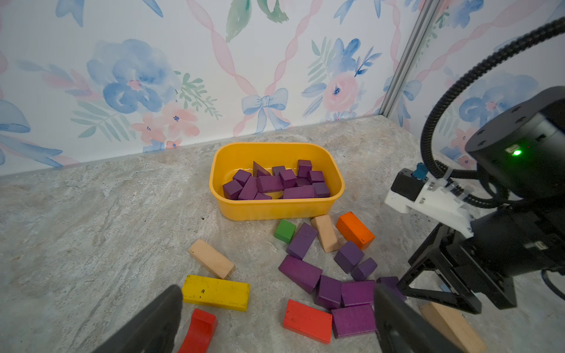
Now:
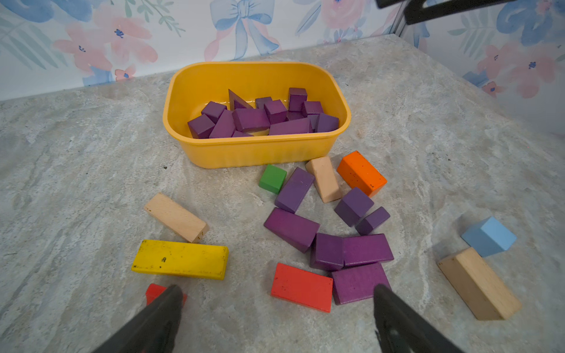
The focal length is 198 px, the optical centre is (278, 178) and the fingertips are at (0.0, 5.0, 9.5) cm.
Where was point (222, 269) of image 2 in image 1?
[246, 301]
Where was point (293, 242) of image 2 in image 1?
[301, 284]
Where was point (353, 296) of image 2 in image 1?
[349, 331]
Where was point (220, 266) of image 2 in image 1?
[245, 299]
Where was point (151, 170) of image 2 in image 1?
[192, 220]
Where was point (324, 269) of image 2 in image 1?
[325, 307]
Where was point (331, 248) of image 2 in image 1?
[332, 288]
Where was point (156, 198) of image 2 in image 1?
[197, 242]
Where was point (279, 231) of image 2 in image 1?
[290, 274]
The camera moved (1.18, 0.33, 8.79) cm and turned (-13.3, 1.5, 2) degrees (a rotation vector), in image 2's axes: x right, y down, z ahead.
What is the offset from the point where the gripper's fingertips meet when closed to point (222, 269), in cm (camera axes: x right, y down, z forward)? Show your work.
Match in image 1: (246, 301)
Lens distortion: small
With the camera's turn undone = (246, 301) rotated by (13.3, -1.5, -2) degrees = (247, 246)
Disparity in x = 247 − 222 = 25 px
Pixels from centre = 247 − 278 = -31 px
Depth = (focal length × move right − pixels from centre × move ahead) / disparity = (198 × 1.18 − (-31) × 8.79) / 25 = (233.64 − (-272.49)) / 25 = 506.13 / 25 = 20.2 cm
Right of the camera ≈ -5.7 cm
Down from the camera ≈ 8.6 cm
Offset = (right, down, depth) − fingertips = (-5.7, 8.6, 20.2) − (0.0, 5.0, 9.5) = (-5.7, 3.6, 10.7) cm
Between the fingers? no
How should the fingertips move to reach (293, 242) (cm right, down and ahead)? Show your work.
Match in image 1: (301, 284)
Lens distortion: small, but non-square pixels can throw off triangulation
Depth ≈ 22.9 cm
Right of the camera ≈ 1.7 cm
Down from the camera ≈ 6.9 cm
Offset = (right, down, depth) − fingertips = (1.7, 6.9, 22.9) − (0.0, 5.0, 9.5) = (1.7, 1.9, 13.4) cm
Between the fingers? no
